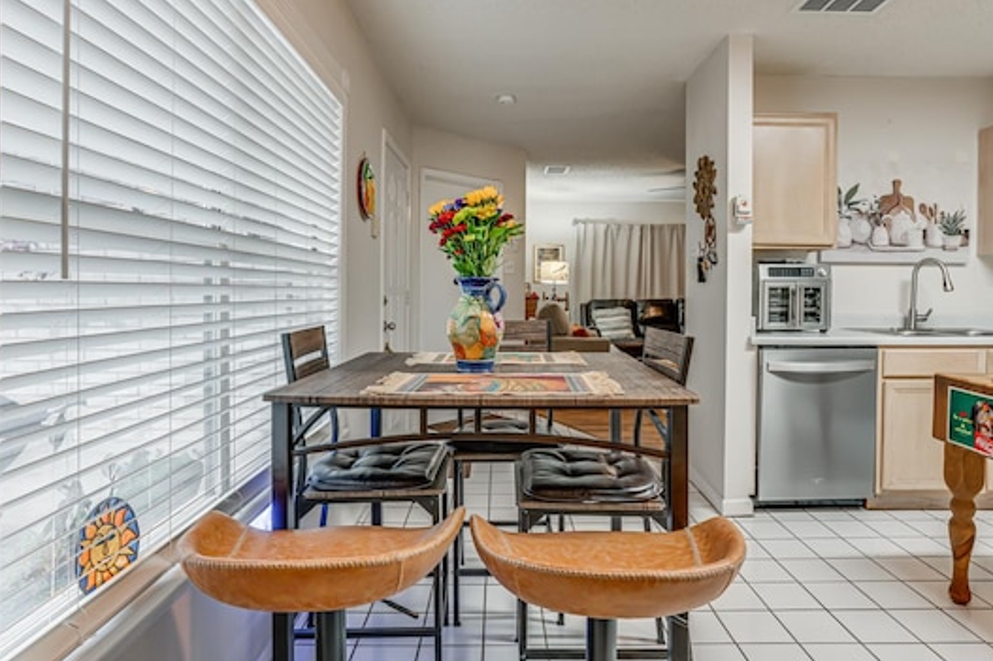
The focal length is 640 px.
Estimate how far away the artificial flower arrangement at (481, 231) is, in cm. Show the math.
Endpoints: (446, 200), (494, 276)
Actual size ~ 25.4 cm
Size in pixels = sqrt((494 - 446)**2 + (276 - 200)**2) = 90 px
Depth = focal length * actual size / size in pixels = 640 * 25.4 / 90 = 180.6 cm
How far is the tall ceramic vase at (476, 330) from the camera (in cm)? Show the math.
Endpoints: (481, 277), (468, 372)
Actual size ~ 27.5 cm
Size in pixels = sqrt((481 - 468)**2 + (372 - 277)**2) = 96 px
Depth = focal length * actual size / size in pixels = 640 * 27.5 / 96 = 183.3 cm
